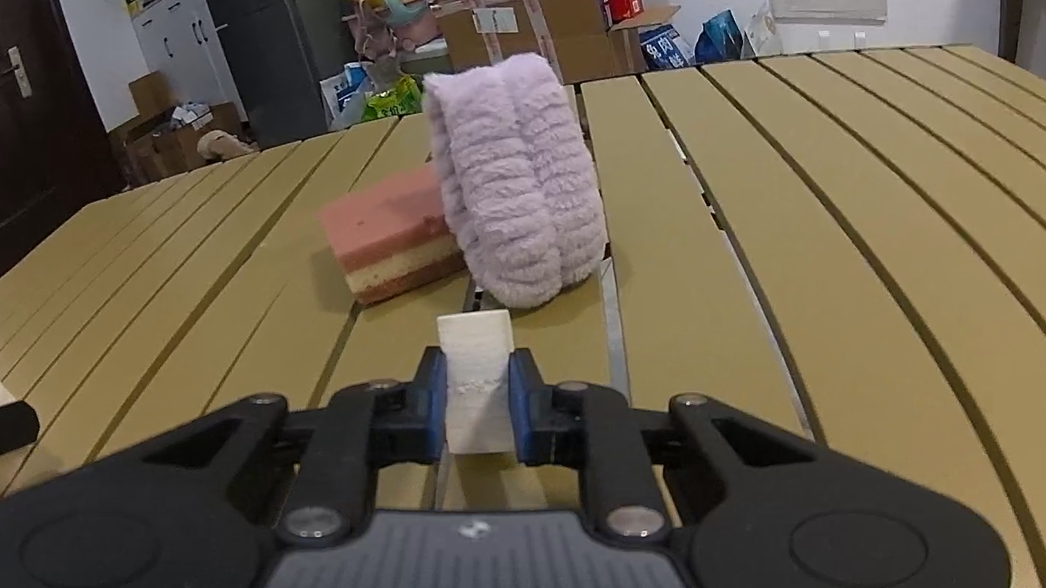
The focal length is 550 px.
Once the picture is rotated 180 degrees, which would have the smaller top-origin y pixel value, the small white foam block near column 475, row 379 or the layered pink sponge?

The small white foam block

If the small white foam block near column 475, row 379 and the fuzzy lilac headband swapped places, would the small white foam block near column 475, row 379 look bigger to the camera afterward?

No

